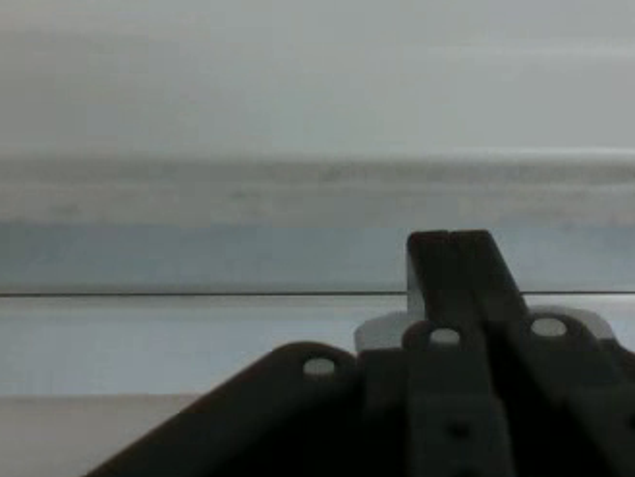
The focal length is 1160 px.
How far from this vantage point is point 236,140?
0.202 m

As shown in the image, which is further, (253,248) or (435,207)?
(253,248)

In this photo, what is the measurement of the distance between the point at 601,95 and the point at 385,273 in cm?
30.9

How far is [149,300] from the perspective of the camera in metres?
0.518

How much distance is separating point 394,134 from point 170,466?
9.7 centimetres

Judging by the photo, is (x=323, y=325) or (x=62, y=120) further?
(x=323, y=325)

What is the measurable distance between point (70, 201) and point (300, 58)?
0.168 feet

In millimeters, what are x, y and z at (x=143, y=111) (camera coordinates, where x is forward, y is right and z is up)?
(201, -30, 22)

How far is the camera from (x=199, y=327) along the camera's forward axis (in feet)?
1.702

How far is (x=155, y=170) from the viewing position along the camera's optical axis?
0.673 ft

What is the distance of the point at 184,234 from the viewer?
0.509 meters

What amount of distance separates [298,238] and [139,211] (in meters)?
0.293

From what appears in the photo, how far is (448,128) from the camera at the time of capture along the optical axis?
8.14 inches

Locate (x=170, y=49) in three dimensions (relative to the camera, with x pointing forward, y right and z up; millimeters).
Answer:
(203, -26, 33)

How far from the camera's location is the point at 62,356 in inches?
20.06

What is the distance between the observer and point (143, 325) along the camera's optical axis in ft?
1.692

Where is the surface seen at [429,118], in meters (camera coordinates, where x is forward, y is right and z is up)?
(0.207, 0.020, 0.021)

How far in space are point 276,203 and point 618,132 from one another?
0.063 meters

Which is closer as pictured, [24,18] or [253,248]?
[24,18]

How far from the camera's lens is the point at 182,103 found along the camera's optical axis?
20.2 centimetres
